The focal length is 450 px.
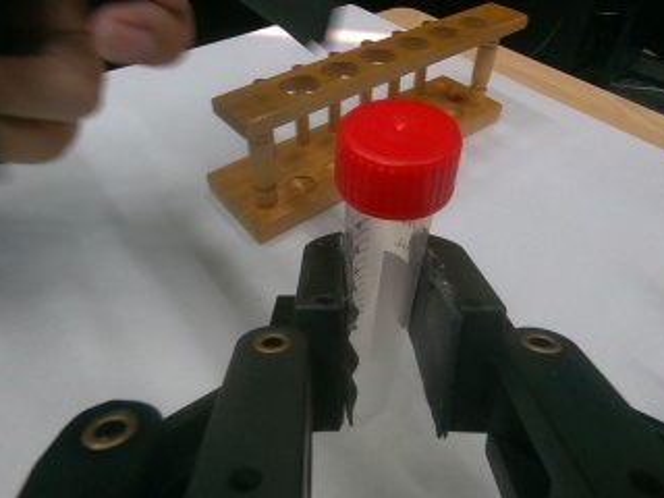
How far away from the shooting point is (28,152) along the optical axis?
0.163m

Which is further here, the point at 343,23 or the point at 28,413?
the point at 343,23

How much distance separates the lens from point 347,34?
50.3 centimetres

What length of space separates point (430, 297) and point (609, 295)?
0.738ft

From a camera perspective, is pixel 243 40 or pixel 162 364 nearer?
pixel 162 364

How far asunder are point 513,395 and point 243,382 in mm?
39

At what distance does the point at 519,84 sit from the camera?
1.411 feet

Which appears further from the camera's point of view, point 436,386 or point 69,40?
point 69,40

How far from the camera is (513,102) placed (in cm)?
40.6

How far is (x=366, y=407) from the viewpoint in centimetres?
11.2

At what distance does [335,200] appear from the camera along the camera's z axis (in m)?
0.305

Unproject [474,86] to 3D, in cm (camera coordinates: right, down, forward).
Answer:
(11.5, -13.2, 36.3)

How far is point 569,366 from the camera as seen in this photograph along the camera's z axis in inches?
2.54

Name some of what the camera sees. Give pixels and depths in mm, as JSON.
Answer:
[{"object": "wooden rack", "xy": [351, 65], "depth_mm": 268}, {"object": "red cap", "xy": [399, 160], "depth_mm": 55}]

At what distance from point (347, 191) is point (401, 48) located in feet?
0.833

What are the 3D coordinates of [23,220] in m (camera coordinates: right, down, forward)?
(-0.206, -0.019, 0.301)

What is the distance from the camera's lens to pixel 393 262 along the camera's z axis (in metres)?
0.075
